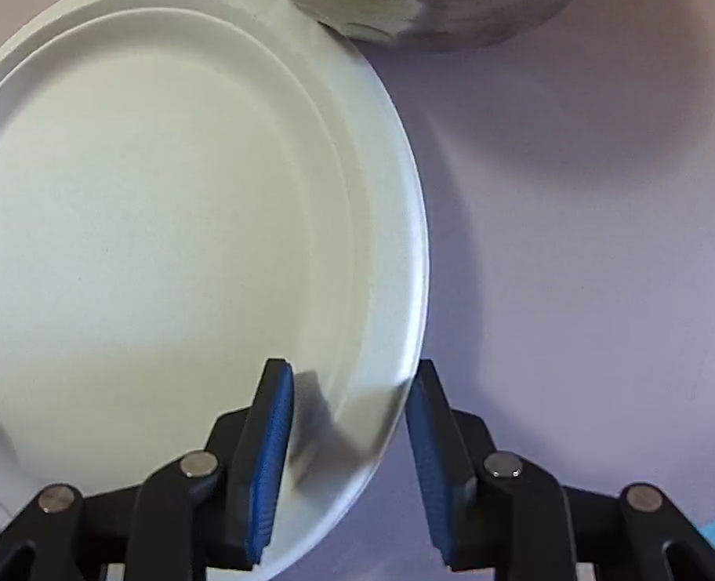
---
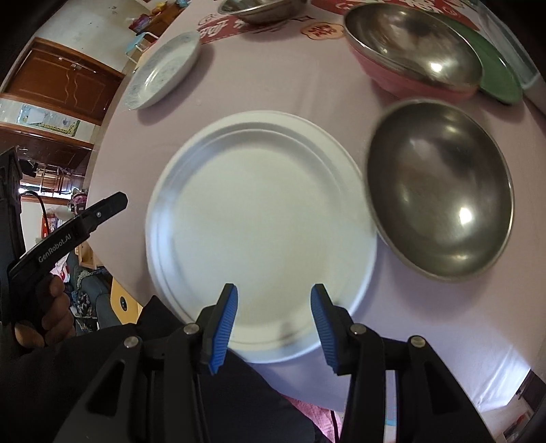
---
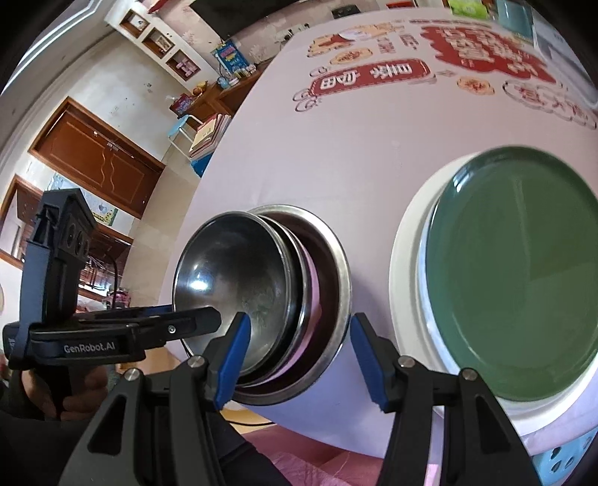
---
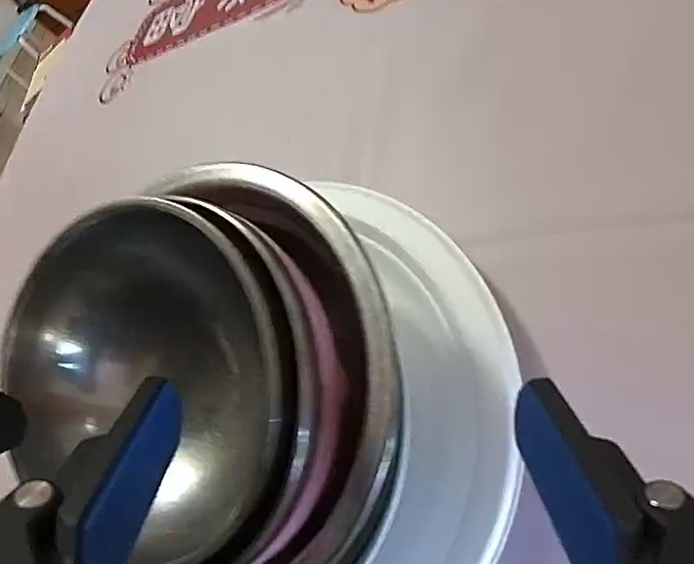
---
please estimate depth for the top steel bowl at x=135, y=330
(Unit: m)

Around 0.148 m

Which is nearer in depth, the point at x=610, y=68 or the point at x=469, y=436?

The point at x=469, y=436

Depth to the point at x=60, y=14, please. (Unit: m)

Around 2.107 m

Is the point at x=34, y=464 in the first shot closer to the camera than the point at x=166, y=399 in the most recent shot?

No

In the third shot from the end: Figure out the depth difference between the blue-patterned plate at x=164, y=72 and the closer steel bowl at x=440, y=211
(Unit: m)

Around 0.138 m

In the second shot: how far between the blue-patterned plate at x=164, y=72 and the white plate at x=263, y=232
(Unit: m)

Around 0.366 m

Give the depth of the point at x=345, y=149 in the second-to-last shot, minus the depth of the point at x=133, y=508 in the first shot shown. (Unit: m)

0.170 m

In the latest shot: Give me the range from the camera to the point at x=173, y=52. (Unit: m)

Around 0.404 m

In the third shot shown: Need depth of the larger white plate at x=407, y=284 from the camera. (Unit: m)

Around 0.137 m

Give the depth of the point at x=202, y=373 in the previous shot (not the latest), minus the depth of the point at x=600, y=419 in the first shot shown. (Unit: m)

-0.058 m

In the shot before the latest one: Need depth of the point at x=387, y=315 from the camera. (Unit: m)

Around 0.160 m

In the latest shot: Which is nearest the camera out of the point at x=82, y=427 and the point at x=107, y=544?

The point at x=107, y=544

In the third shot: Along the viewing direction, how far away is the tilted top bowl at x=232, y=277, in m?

Around 0.168 m

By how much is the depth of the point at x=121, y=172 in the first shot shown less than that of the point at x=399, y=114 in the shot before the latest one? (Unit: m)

0.073 m

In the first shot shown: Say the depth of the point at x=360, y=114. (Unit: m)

Around 0.122 m

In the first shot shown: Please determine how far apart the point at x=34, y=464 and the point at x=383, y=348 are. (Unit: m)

Around 0.139 m

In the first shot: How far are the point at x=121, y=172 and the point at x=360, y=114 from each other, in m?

Around 0.084 m

